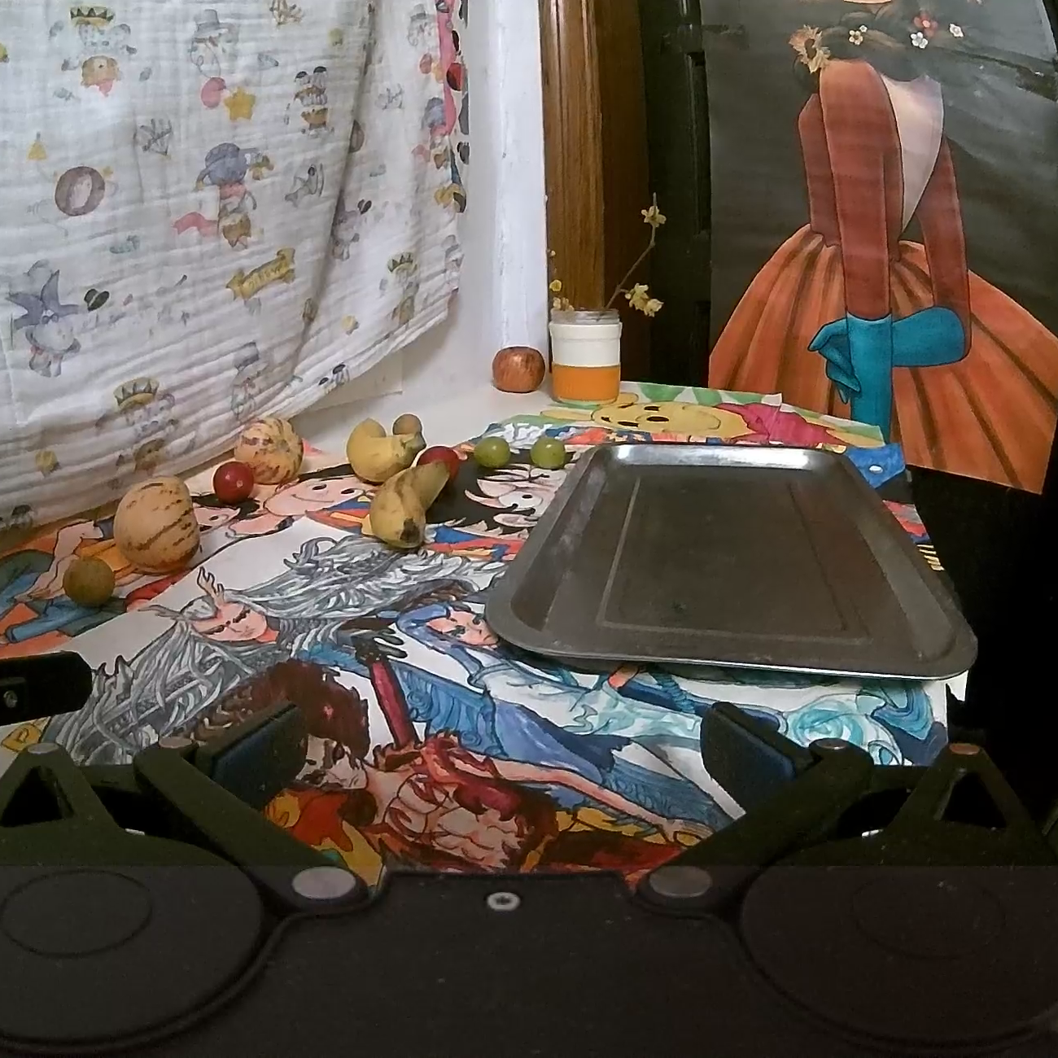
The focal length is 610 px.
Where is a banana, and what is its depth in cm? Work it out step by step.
Position in the image: (376, 453)
Edges: (374, 482), (389, 435)
Span in the image = sqrt((389 - 374)^2 + (482 - 435)^2) = 49 px
Actual span ≈ 3.4 cm
Depth = focal length * actual span / span in the image = 610 * 3.4 / 49 = 42.3 cm
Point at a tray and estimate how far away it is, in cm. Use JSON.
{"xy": [738, 556], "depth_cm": 30.3}
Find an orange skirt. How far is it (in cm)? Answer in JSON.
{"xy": [982, 417], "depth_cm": 68.4}
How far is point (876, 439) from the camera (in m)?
0.553
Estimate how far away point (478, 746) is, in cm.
18.4
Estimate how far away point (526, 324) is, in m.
0.772
